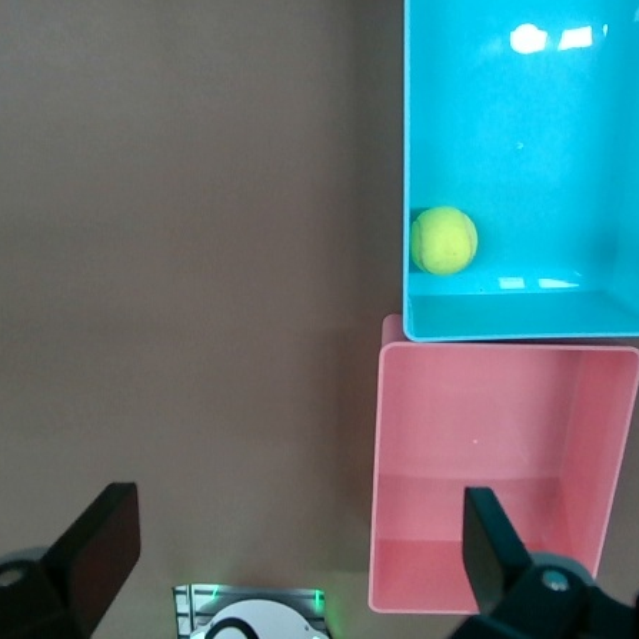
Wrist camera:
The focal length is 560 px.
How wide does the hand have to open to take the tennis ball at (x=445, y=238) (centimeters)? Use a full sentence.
Side to side, the width of the tennis ball at (x=445, y=238) is about 6.1 centimeters.
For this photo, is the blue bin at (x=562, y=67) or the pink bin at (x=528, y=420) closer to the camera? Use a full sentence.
Of the blue bin at (x=562, y=67) and the pink bin at (x=528, y=420), the one in front from the camera's view is the blue bin.
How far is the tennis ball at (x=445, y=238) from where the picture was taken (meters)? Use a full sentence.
The camera is separated from the tennis ball at (x=445, y=238) by 0.510 meters.
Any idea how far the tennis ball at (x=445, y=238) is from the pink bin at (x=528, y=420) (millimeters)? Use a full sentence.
In the real scene, the tennis ball at (x=445, y=238) and the pink bin at (x=528, y=420) are separated by 256 millimeters, point to point.
